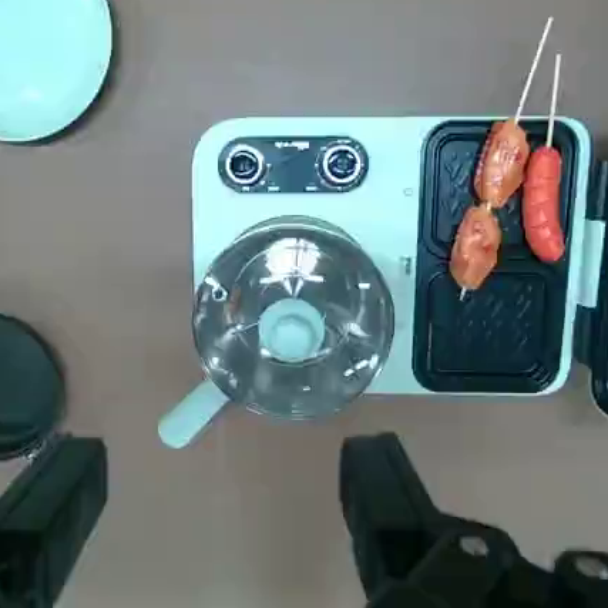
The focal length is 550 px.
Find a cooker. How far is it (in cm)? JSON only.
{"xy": [386, 229], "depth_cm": 50.2}
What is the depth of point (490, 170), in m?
0.473
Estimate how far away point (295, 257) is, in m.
0.414
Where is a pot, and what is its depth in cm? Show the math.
Location: (294, 353)
Opposite edges: (193, 319), (380, 368)
Size in pixels = √((380 − 193)² + (368 − 319)²) = 193 px
Physical size ≈ 15.2 cm
Distance = focal length × physical size ÷ size in pixels = 550 × 15.2 ÷ 193 = 43.3 cm
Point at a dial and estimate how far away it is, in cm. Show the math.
Location: (294, 164)
Opposite edges: (218, 164), (368, 164)
Size in pixels = 368 − 218 = 150 px
Physical size ≈ 13.3 cm
Distance = focal length × physical size ÷ size in pixels = 550 × 13.3 ÷ 150 = 48.8 cm
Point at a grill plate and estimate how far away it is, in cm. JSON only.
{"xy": [493, 331], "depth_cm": 51.6}
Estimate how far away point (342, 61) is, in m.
0.531
